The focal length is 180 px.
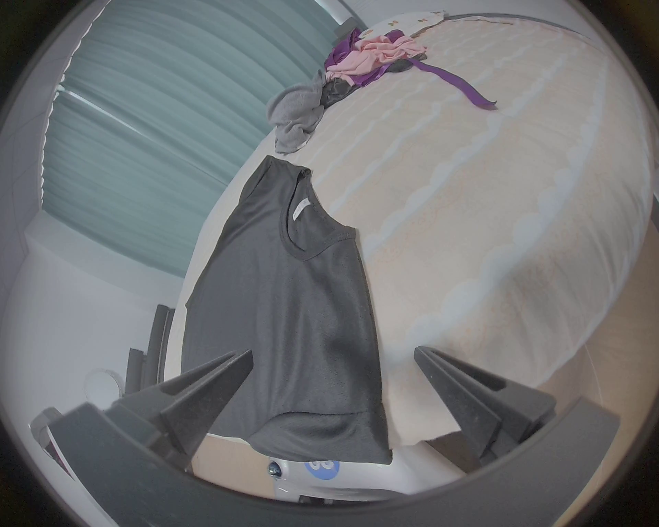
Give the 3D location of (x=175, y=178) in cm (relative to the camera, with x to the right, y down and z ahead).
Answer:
(-144.1, -79.8, 124.1)

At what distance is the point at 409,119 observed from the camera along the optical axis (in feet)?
0.544

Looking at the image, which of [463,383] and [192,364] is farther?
[192,364]

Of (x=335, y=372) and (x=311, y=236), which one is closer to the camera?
(x=335, y=372)

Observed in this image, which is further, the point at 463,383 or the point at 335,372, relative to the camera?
the point at 335,372

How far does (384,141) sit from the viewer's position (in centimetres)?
18.0

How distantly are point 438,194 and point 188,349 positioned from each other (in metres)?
0.594

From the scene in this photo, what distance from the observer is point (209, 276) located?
16.79 inches

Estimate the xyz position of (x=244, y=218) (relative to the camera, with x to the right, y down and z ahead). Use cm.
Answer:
(-18.9, -10.2, 37.0)

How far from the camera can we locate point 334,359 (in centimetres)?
11.6

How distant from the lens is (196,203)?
150.7cm

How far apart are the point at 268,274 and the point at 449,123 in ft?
0.870

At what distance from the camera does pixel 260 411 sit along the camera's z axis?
0.140 meters

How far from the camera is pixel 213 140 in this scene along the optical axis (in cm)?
114.9

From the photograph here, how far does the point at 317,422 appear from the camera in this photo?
0.102 m

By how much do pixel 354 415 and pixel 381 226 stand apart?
5.43 inches

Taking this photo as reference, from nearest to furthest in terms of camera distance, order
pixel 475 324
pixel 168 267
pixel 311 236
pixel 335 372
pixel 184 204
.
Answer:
pixel 475 324, pixel 335 372, pixel 311 236, pixel 184 204, pixel 168 267

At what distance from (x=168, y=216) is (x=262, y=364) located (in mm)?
2217

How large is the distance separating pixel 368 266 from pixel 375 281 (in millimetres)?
14

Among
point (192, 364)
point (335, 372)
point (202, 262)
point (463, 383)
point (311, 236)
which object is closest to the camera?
point (463, 383)

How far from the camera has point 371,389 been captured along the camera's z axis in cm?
9.2

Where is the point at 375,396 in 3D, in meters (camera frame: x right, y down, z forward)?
(0.028, 0.079, 0.089)

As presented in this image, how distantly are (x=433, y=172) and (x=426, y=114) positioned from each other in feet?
0.336
